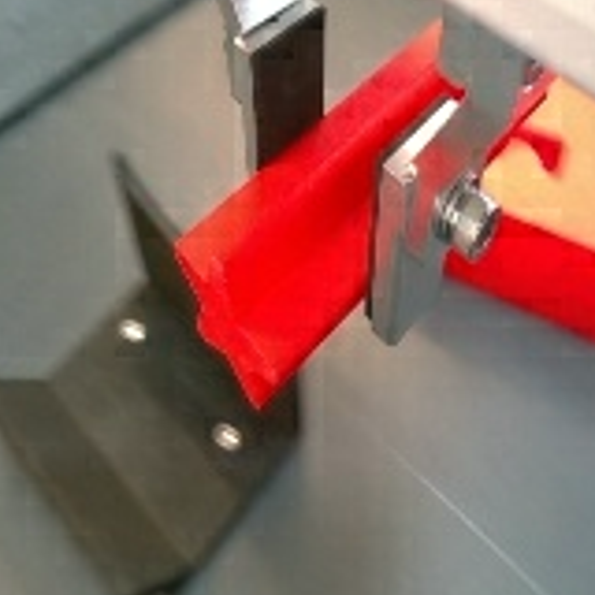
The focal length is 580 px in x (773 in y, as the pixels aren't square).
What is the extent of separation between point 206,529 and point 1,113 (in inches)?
11.28

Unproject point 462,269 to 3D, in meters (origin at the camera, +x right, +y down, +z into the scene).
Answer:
(0.096, -0.012, 0.337)

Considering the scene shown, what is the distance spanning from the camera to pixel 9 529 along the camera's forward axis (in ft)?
0.913

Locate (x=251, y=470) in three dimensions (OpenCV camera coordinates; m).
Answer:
(-0.023, 0.064, 0.282)

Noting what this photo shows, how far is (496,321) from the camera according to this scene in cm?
32.8

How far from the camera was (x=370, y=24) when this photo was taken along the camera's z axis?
474mm

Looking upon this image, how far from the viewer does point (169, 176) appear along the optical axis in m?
0.395

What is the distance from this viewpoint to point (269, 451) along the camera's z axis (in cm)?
28.6

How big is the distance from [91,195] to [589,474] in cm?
32.3

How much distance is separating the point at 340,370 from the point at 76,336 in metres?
0.151

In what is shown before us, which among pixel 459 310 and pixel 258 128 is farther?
pixel 459 310

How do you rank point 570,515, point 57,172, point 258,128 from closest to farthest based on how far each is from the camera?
point 258,128 < point 570,515 < point 57,172

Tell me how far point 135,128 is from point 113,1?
9.7 centimetres

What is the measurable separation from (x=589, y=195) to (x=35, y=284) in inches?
12.48

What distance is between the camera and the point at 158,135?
416mm

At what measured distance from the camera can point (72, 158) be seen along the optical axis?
40.7cm

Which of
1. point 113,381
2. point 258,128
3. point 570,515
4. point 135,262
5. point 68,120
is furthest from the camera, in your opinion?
point 68,120

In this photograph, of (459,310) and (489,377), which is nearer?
(489,377)

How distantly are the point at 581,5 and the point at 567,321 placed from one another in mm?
283

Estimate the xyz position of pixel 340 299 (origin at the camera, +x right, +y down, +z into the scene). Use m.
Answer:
(0.011, 0.000, 0.144)

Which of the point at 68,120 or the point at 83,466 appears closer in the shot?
the point at 83,466

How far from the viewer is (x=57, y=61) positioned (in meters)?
0.440

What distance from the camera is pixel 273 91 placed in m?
0.147
